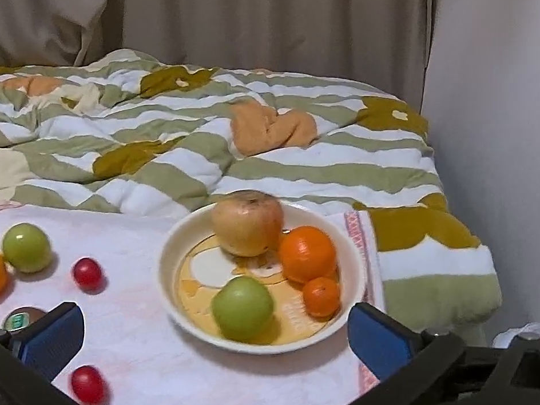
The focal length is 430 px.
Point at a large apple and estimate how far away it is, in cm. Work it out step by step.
Location: (246, 217)
Endpoints: (212, 223), (282, 223)
Size in pixels = 282 - 212 = 70 px
Actual size ≈ 6.9 cm
Distance from the camera = focal length · actual size / size in pixels = 430 · 6.9 / 70 = 42.4 cm
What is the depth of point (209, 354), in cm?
36.0
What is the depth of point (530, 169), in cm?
69.7
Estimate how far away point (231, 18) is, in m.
1.40
